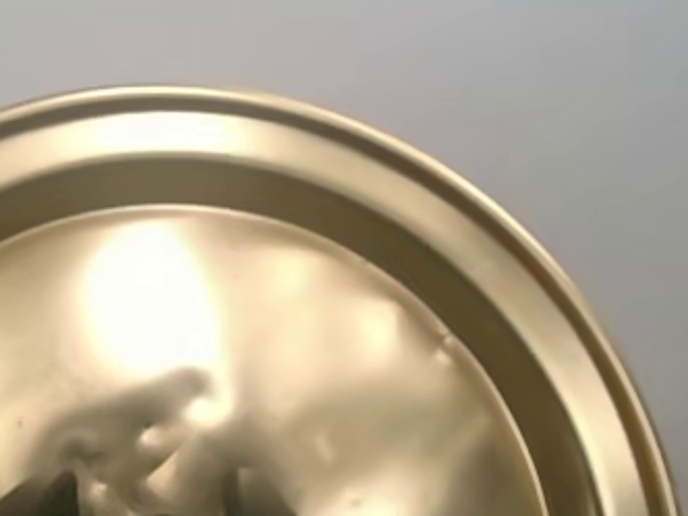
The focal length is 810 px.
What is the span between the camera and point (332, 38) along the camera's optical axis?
14.88 inches

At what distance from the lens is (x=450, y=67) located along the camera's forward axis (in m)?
0.399

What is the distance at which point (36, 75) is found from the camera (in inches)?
13.38

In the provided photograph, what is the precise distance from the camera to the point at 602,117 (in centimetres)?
43.0

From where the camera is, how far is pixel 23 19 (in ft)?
1.098

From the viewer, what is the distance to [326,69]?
1.247ft

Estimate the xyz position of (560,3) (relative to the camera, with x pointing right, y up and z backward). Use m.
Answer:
(0.102, 0.121, -0.410)

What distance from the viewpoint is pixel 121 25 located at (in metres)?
0.348

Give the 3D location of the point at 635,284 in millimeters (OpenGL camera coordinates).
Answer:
(157, -16, -461)

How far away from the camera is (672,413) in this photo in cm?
49.2

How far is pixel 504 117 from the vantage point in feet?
1.356
